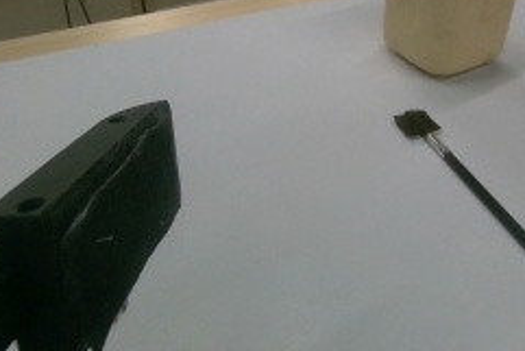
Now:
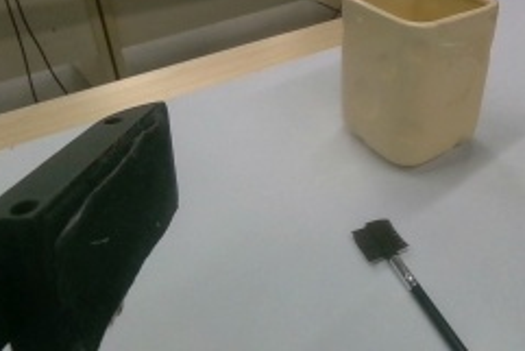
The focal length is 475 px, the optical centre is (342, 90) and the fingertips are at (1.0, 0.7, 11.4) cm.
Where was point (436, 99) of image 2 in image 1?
[471, 12]
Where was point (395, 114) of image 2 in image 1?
[434, 24]
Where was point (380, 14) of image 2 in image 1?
out of view
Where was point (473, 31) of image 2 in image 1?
out of view
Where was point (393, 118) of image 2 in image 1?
[432, 28]
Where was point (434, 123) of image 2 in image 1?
[468, 36]
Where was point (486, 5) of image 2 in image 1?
out of view
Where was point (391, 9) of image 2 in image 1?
out of view
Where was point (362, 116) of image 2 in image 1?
[403, 30]
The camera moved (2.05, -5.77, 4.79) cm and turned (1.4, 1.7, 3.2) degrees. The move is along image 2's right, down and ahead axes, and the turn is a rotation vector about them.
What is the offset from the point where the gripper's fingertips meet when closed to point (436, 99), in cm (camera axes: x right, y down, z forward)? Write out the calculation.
In image 1: (471, 12)
Lens distortion: small
With the camera's turn undone = (471, 12) rotated by (-1.4, -1.7, -3.2) degrees = (451, 18)
Disparity in y = 18 − 99 = -81 px
Pixels from centre = 18 − 90 = -72 px
Depth = (focal length × move down − pixels from centre × move ahead) / disparity = (475 × (-5.77) − (-72) × 4.79) / (-81) = (-2740.75 − (-344.88)) / (-81) = -2395.87 / (-81) = 29.6 cm
Right of the camera = (x − centre x) × depth / focal length = (436 − 342) × 29.6 / 475 = 5.9 cm
Down from the camera = (y − centre y) × depth / focal length = (99 − 90) × 29.6 / 475 = 0.6 cm
Offset = (right, down, depth) − fingertips = (5.9, 0.6, 29.6) − (1.0, 0.7, 11.4) = (4.9, -0.1, 18.2) cm
If I closed now, would that point be between the fingertips? no
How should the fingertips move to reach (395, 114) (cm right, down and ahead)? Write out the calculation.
In image 1: (434, 24)
Lens distortion: small
With the camera's turn undone = (434, 24) rotated by (-1.4, -1.7, -3.2) degrees = (416, 32)
Disparity in y = 32 − 114 = -82 px
Pixels from centre = 32 − 90 = -58 px
Depth = (focal length × move down − pixels from centre × move ahead) / disparity = (475 × (-5.77) − (-58) × 4.79) / (-82) = (-2740.75 − (-277.82)) / (-82) = -2462.93 / (-82) = 30.0 cm
Right of the camera = (x − centre x) × depth / focal length = (395 − 342) × 30.0 / 475 = 3.3 cm
Down from the camera = (y − centre y) × depth / focal length = (114 − 90) × 30.0 / 475 = 1.5 cm
Offset = (right, down, depth) − fingertips = (3.3, 1.5, 30.0) − (1.0, 0.7, 11.4) = (2.3, 0.8, 18.6) cm
If I closed now, would that point be between the fingertips? no
